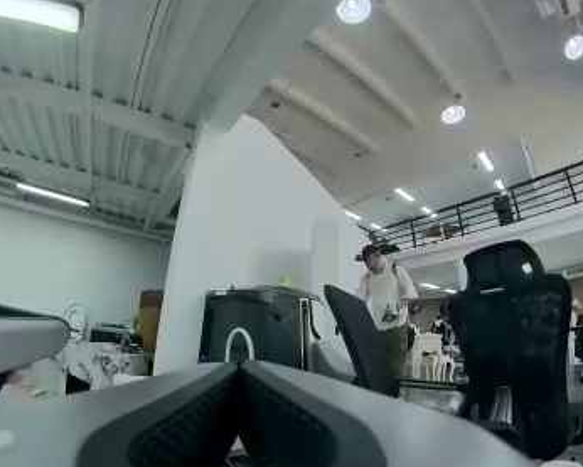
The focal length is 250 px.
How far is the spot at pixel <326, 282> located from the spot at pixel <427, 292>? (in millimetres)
about 5679 millimetres
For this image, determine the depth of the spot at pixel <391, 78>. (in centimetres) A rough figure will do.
about 532 centimetres
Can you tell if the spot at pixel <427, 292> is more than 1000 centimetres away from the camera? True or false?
false
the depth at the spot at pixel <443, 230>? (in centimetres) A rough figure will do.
about 604 centimetres
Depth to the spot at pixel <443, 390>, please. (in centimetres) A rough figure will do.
about 87 centimetres
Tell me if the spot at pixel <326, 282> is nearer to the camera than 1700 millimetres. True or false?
false
